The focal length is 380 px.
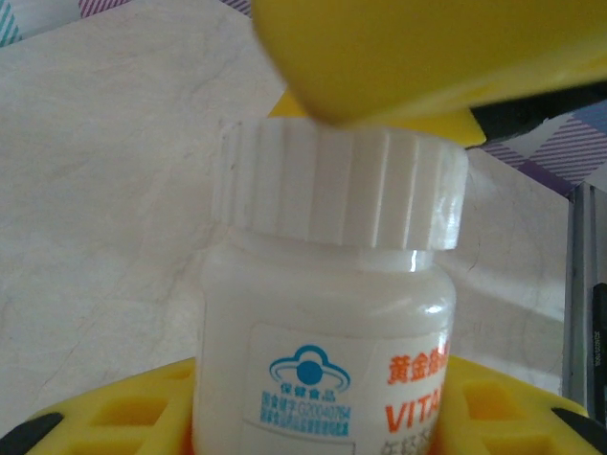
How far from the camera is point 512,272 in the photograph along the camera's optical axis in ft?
1.446

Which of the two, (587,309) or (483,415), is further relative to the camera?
(587,309)

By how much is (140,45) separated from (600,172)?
704 millimetres

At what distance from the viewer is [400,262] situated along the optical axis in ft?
0.180

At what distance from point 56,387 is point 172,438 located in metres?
0.259

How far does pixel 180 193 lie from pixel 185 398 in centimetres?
33.1

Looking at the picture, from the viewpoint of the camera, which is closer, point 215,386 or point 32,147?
point 215,386

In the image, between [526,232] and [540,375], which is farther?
[526,232]

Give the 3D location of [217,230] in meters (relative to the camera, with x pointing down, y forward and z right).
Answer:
(0.003, 0.364, -0.083)

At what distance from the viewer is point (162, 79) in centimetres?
46.6

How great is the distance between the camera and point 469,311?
1.281 ft

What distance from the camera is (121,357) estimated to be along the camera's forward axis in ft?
0.906

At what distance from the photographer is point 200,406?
0.198 feet

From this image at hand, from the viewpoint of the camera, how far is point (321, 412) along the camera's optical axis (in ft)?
0.169

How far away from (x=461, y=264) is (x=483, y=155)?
0.224m

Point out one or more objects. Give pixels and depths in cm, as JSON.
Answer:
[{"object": "white bottle", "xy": [324, 352], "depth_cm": 5.0}]

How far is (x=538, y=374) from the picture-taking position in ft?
1.209

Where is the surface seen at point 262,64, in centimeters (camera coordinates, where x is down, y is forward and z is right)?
(-23.6, 54.4, -5.9)
